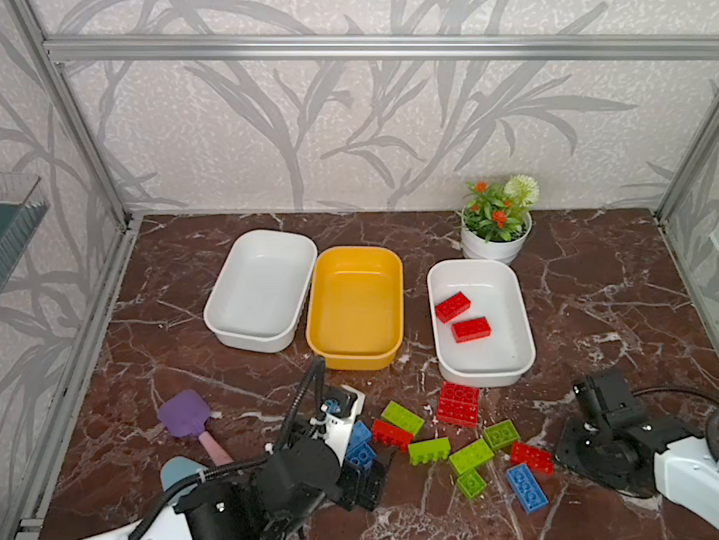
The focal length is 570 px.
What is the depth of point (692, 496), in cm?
56.6
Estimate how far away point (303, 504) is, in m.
0.579
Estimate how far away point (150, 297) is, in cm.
109.8
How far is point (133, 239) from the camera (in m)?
1.212
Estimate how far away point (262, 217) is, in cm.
123.8
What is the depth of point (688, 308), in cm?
108.4
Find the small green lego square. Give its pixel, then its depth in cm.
(471, 484), 85.1 cm
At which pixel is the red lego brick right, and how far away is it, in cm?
(446, 311), 103.9 cm
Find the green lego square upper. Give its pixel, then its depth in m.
(502, 434), 0.901 m
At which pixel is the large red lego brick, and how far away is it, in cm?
(456, 405), 94.2 cm
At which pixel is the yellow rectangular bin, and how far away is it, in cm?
(354, 321), 104.8 cm
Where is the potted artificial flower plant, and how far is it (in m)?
(494, 224), 1.014 m
